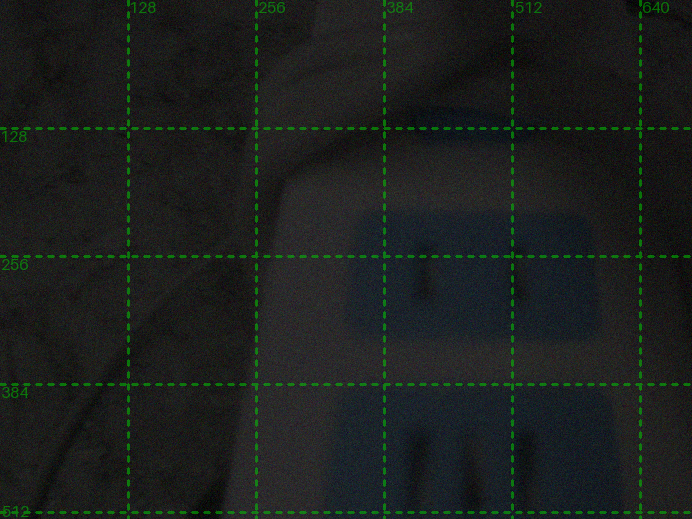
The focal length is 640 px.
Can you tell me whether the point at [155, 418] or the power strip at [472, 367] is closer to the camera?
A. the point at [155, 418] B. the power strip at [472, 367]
B.
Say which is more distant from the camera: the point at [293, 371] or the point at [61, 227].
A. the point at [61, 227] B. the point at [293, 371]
A.
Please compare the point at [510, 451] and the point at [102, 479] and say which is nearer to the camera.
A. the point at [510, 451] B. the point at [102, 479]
A.
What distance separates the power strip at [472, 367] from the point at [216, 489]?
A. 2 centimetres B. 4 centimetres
B.
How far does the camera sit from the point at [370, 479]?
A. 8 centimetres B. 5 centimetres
A.
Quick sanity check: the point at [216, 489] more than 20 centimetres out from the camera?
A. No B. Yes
A.
